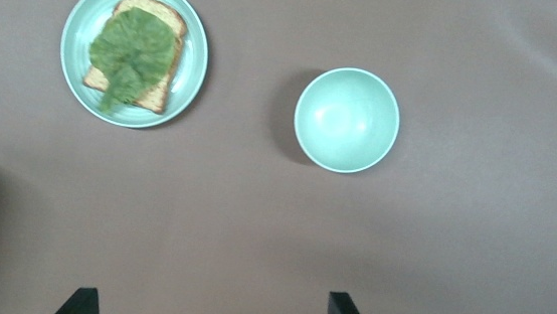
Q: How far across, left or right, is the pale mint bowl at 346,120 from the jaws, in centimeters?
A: 16.2 cm to the right
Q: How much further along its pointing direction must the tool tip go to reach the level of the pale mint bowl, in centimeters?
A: 39.5 cm
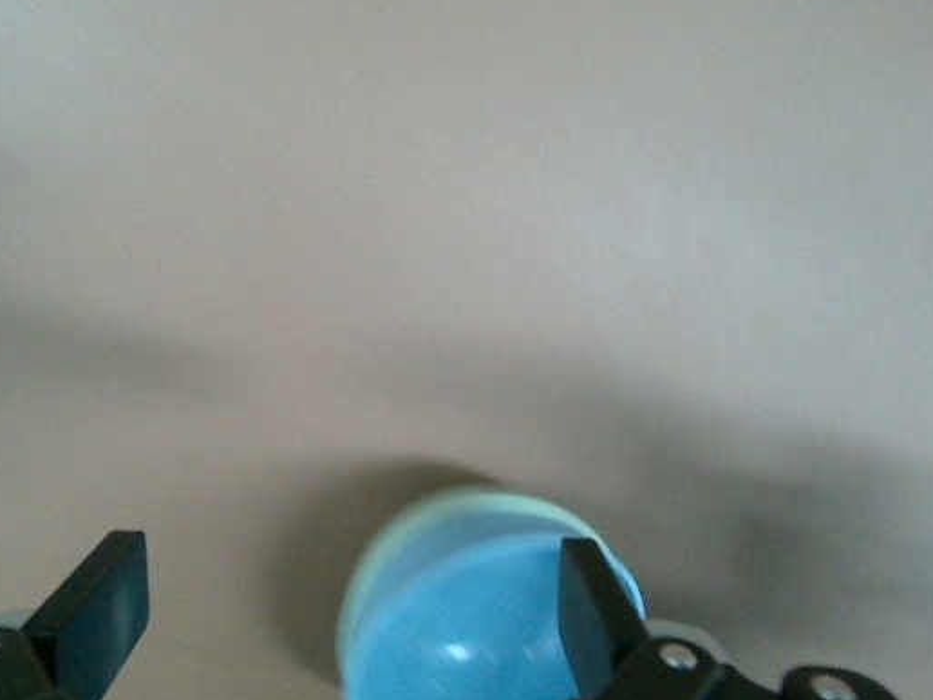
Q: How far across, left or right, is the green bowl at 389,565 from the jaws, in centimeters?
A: 0.6 cm to the right
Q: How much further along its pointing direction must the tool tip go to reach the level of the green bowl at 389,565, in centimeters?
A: 13.3 cm
